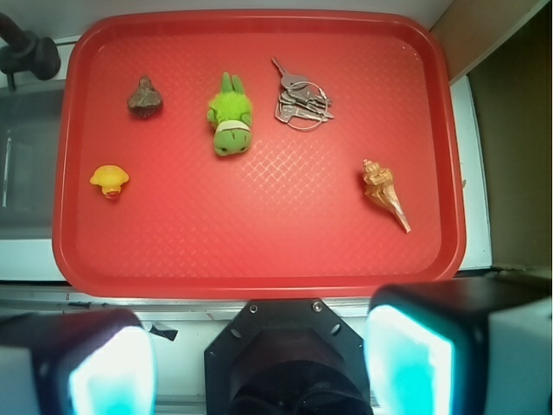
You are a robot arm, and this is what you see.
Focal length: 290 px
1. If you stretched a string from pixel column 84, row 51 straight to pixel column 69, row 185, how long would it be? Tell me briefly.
About 148 millimetres.
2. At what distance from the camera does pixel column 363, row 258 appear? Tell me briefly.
It's 284 millimetres away.
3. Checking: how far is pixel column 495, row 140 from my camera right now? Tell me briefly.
Roughly 289 millimetres.
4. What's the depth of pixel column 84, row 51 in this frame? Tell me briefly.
It's roughly 290 millimetres from the lens.
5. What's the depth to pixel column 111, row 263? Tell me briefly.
Roughly 280 millimetres from the viewpoint.
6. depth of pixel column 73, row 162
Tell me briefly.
The camera is 280 millimetres from pixel column 73, row 162.
